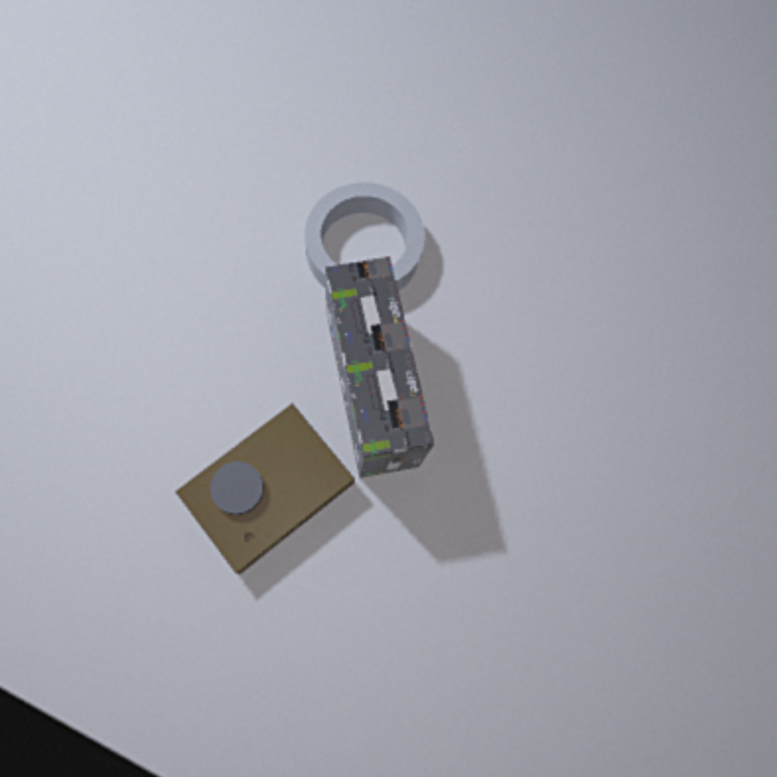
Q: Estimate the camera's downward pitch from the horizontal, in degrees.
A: about 70 degrees
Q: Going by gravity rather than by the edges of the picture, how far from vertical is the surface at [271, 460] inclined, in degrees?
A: about 90 degrees
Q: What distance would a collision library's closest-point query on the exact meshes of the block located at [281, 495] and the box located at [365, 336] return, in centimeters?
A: about 0.6 cm
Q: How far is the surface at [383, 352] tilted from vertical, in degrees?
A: about 90 degrees
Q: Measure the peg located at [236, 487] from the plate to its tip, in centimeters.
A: about 0.7 cm
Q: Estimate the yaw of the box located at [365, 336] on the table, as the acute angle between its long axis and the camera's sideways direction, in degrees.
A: about 78 degrees
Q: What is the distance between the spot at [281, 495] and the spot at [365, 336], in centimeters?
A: about 13.7 cm
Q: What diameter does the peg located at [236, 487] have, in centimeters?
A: about 4.0 cm
